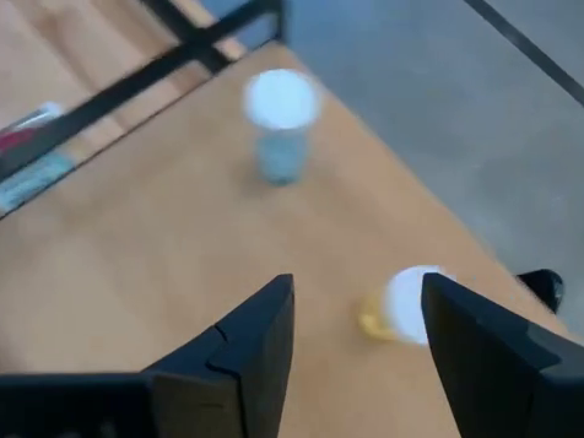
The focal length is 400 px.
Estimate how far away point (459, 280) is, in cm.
20.2
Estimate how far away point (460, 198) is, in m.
1.336
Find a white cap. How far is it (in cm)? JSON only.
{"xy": [282, 103], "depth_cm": 14.7}
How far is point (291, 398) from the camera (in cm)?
17.7
